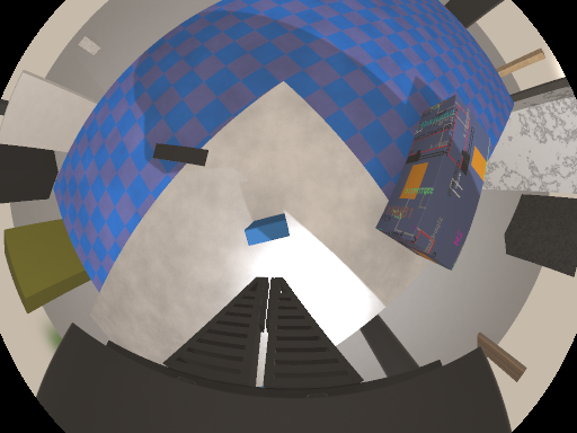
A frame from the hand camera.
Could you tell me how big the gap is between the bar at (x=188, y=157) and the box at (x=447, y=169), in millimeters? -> 208
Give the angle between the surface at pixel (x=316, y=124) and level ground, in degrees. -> 0
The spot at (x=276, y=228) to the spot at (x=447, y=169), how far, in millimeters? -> 171
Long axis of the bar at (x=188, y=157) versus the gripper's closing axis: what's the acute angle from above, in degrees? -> 12
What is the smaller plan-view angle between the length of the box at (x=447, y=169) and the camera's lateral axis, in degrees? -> 62
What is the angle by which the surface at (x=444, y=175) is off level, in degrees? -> 2
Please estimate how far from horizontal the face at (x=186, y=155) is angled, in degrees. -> 0
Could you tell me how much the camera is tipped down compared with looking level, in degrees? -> 83
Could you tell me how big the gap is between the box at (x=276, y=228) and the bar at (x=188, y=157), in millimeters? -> 83
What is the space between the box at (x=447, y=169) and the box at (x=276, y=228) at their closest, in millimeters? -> 103
